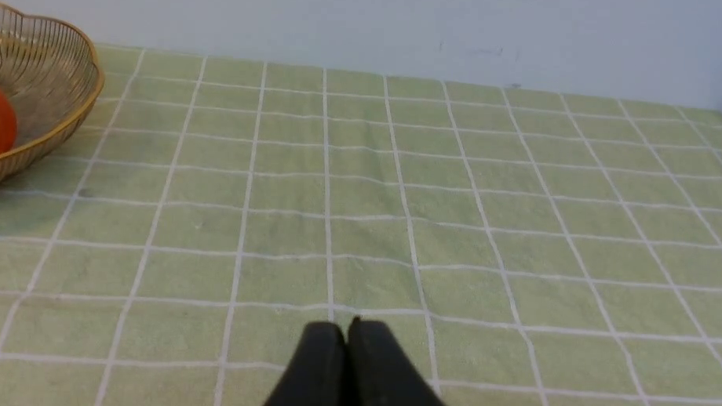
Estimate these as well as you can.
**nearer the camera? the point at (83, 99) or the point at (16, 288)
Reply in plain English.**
The point at (16, 288), by the look of it.

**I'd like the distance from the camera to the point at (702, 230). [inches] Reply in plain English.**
Estimated at 19.0 inches.

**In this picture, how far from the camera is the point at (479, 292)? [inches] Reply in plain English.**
I'd estimate 15.5 inches.

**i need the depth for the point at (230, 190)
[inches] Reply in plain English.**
Roughly 17.2 inches from the viewpoint.

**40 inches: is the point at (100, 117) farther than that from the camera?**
No

